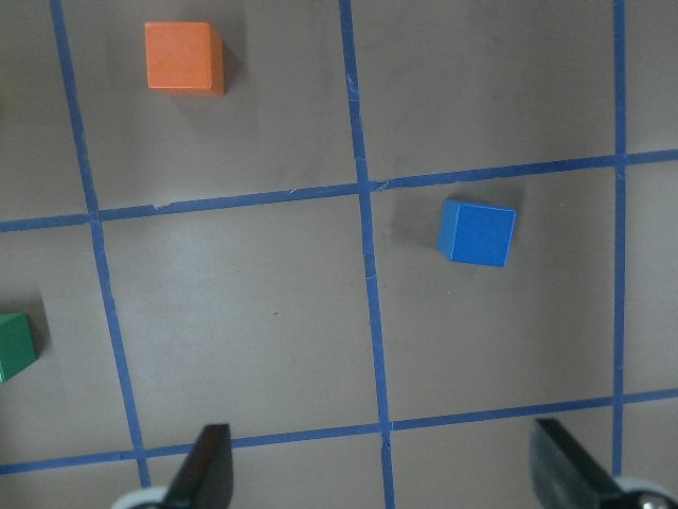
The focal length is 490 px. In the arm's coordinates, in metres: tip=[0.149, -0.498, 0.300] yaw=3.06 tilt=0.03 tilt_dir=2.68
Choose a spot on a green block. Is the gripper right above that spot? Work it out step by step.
Green block: pixel (17, 352)
Going straight down, the gripper lands at: (345, 276)
Offset right in the picture ≈ -0.297 m
Offset up in the picture ≈ -0.058 m
Picture right, in the arm's axes = (cos(yaw), sin(yaw)) = (cos(3.06), sin(3.06)) = (-0.997, 0.082)
Picture up, in the arm's axes = (-sin(yaw), cos(yaw)) = (-0.082, -0.997)
Move = offset right × picture right + offset up × picture up = -0.297 × (-0.997, 0.082) + (-0.058) × (-0.082, -0.997) = (0.301, 0.033) m
Target = tip + move = (0.149, -0.498) + (0.301, 0.033) = (0.450, -0.465) m
Length of the move = √(0.301² + 0.033²) = 0.303 m
Lined up (within 0.02 m)? 0.303 ≥ 0.02, so no
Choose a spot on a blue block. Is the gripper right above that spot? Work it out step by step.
Blue block: pixel (477, 232)
Going straight down, the gripper lands at: (345, 276)
Offset right in the picture ≈ 0.109 m
Offset up in the picture ≈ 0.043 m
Picture right, in the arm's axes = (cos(yaw), sin(yaw)) = (cos(3.06), sin(3.06)) = (-0.997, 0.082)
Picture up, in the arm's axes = (-sin(yaw), cos(yaw)) = (-0.082, -0.997)
Move = offset right × picture right + offset up × picture up = 0.109 × (-0.997, 0.082) + 0.043 × (-0.082, -0.997) = (-0.112, -0.034) m
Target = tip + move = (0.149, -0.498) + (-0.112, -0.034) = (0.037, -0.532) m
Length of the move = √((-0.112)² + (-0.034)²) = 0.117 m
Lined up (within 0.02 m)? 0.117 ≥ 0.02, so no
